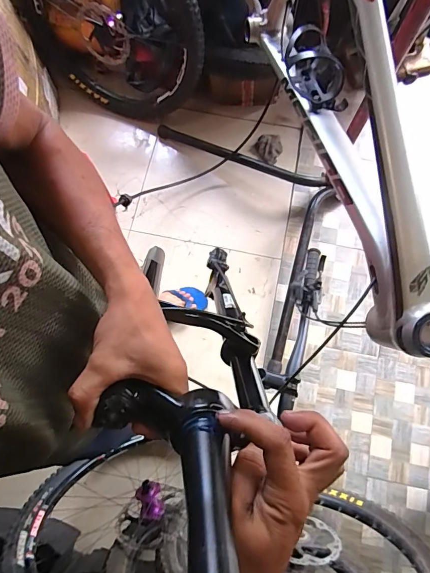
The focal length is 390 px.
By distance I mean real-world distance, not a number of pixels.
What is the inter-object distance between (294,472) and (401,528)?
105.2 cm

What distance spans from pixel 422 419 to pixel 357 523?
1.355ft

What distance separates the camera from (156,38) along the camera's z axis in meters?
1.361

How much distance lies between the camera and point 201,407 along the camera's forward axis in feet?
1.005

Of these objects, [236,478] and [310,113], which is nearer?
[236,478]

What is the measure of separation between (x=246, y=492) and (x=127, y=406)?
11.3cm

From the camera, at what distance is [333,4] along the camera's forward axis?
1.430 m

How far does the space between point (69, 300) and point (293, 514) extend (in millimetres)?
251

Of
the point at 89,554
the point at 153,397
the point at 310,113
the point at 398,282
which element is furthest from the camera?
the point at 89,554

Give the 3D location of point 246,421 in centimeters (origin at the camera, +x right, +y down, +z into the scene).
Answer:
(2.2, 9.8, 28.4)

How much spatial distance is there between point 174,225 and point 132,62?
661 mm

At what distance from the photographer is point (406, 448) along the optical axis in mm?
1350

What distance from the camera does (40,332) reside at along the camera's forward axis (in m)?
0.340

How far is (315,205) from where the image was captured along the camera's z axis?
144.9 centimetres

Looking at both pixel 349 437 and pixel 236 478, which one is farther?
pixel 349 437

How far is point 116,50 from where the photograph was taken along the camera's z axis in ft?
4.458

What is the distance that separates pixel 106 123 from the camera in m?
1.656

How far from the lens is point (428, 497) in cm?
131.4

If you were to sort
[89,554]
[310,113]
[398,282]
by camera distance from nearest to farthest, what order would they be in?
[398,282]
[310,113]
[89,554]

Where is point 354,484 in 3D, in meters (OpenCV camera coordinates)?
(0.470, 0.673, 1.335)

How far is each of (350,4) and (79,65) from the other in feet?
4.911

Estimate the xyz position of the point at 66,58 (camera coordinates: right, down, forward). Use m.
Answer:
(-0.607, -0.924, 1.562)
